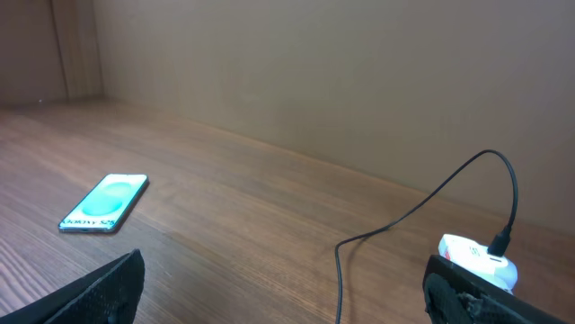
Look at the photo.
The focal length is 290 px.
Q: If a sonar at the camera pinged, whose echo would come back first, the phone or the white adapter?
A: The white adapter.
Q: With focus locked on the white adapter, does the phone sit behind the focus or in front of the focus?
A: Behind the focus.
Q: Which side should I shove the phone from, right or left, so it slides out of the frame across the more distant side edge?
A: Left.
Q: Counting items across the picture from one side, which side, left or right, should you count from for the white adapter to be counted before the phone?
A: Right.
